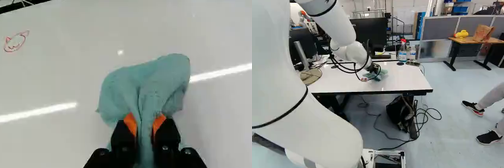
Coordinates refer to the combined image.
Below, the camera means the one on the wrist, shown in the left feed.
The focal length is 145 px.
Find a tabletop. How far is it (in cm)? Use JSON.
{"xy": [65, 78], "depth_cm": 33.3}
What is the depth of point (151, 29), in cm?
37.2
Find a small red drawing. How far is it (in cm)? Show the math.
Location: (16, 42)
Opposite edges: (3, 46), (25, 39)
Apparent size = √((25 - 3)² + (46 - 39)²) = 23 px
Actual size ≈ 6.5 cm
Depth = focal length · actual size / apparent size = 145 · 6.5 / 23 = 41.0 cm
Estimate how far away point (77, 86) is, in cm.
32.1
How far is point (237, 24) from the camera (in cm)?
35.4
